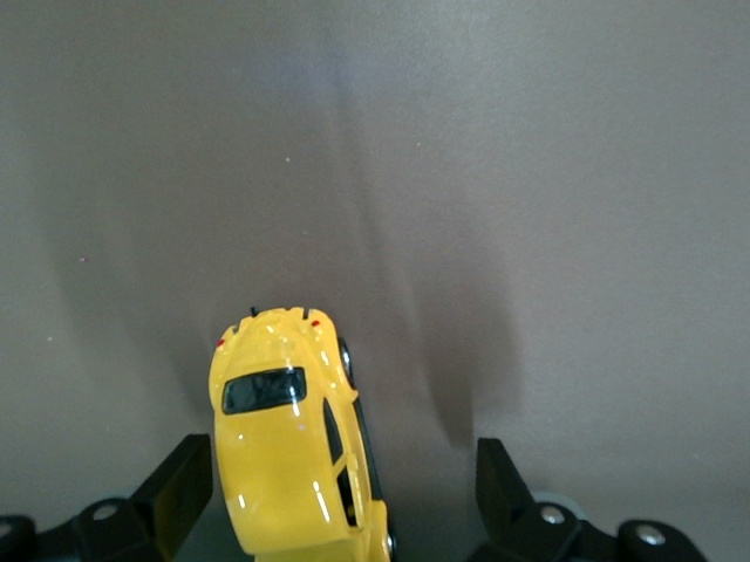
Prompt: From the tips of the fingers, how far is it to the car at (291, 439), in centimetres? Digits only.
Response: 4.5

